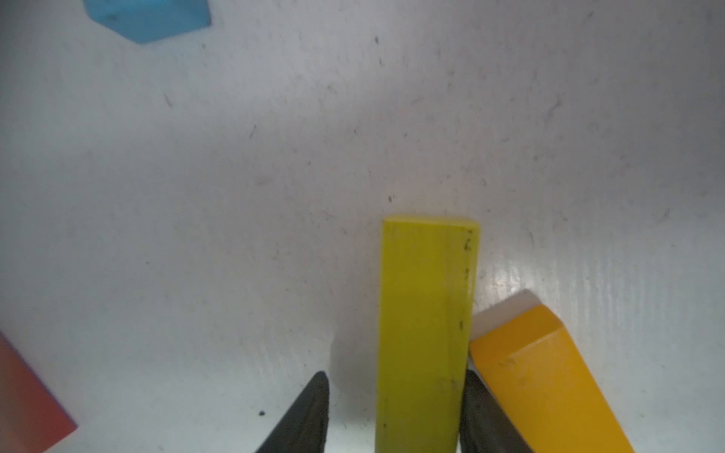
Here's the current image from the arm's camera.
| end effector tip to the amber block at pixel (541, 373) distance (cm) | 5 |
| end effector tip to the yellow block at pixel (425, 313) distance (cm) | 4 |
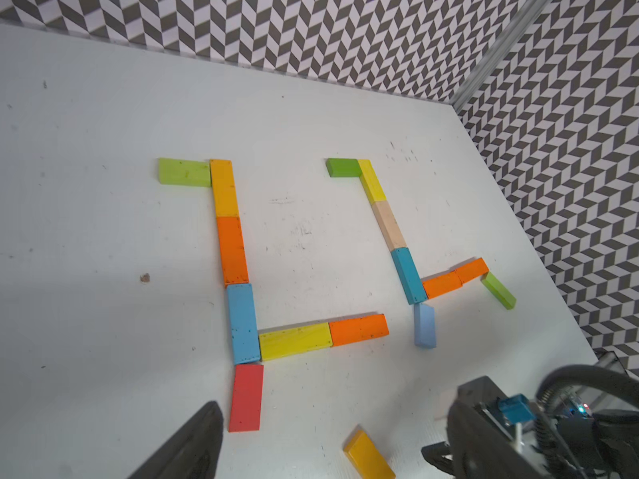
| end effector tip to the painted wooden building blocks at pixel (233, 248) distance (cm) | 28 |
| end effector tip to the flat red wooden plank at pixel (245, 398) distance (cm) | 22 |
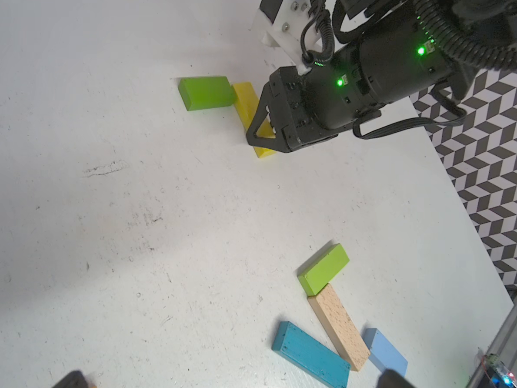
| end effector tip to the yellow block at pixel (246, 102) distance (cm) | 32 |
